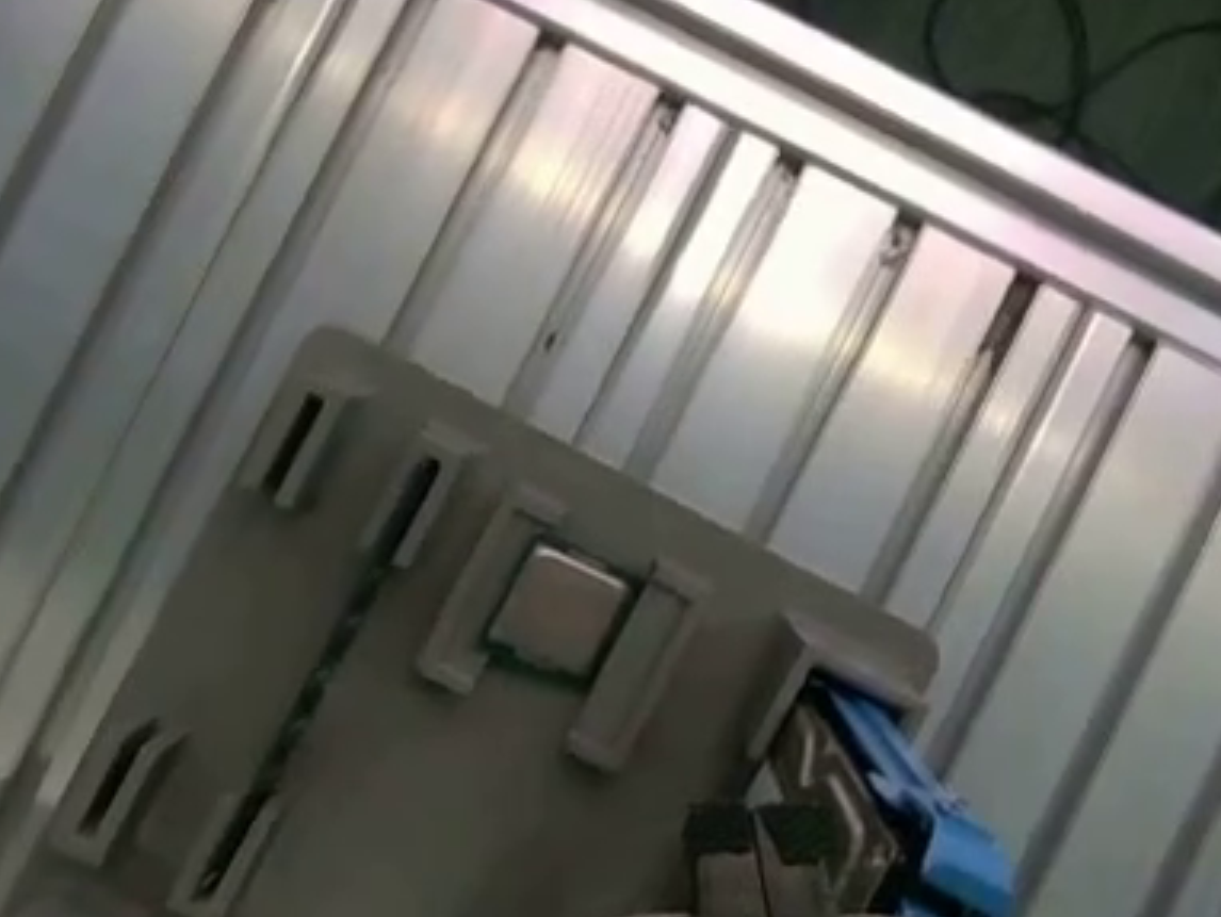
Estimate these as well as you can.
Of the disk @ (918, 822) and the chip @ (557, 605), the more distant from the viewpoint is the chip.
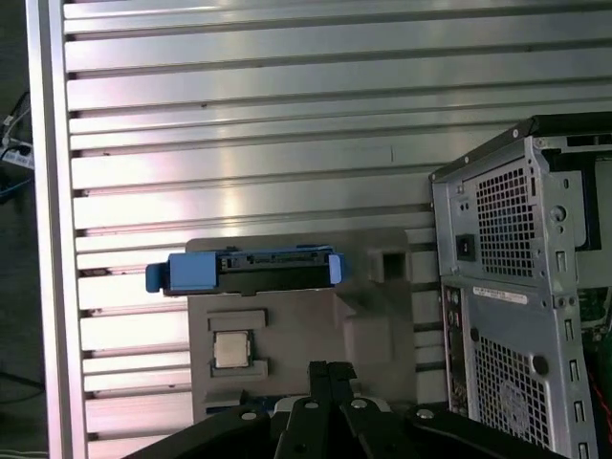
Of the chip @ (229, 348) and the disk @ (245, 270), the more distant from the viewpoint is the chip.
